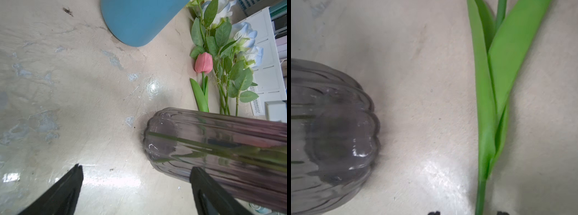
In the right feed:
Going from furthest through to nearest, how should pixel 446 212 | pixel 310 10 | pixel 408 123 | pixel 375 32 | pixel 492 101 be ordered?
pixel 310 10
pixel 375 32
pixel 408 123
pixel 446 212
pixel 492 101

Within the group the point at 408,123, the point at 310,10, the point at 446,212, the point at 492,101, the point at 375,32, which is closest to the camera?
the point at 492,101

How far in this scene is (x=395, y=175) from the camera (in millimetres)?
145

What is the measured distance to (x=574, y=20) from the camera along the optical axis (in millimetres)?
94

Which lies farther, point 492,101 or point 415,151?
point 415,151

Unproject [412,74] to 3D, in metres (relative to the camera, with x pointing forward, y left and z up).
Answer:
(0.146, 0.015, 0.023)

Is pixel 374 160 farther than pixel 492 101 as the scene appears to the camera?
Yes

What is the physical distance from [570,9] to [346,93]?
0.156 m

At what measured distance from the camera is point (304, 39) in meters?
0.214

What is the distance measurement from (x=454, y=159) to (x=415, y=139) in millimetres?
32

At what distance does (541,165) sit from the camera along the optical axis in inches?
3.78

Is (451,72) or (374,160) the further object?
(374,160)

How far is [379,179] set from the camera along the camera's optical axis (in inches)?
6.03

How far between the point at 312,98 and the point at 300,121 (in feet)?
0.050

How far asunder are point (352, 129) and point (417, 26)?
0.281ft

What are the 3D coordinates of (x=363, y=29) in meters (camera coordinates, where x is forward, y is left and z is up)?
(0.174, 0.057, 0.061)

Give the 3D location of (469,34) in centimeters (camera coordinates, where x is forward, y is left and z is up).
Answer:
(12.6, -2.4, 4.6)

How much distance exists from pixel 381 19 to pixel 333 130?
89 mm

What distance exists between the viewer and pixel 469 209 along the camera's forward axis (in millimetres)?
115

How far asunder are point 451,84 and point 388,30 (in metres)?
0.071

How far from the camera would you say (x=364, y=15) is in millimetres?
176

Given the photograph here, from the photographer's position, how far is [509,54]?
95 mm

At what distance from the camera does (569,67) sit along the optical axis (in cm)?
9.3
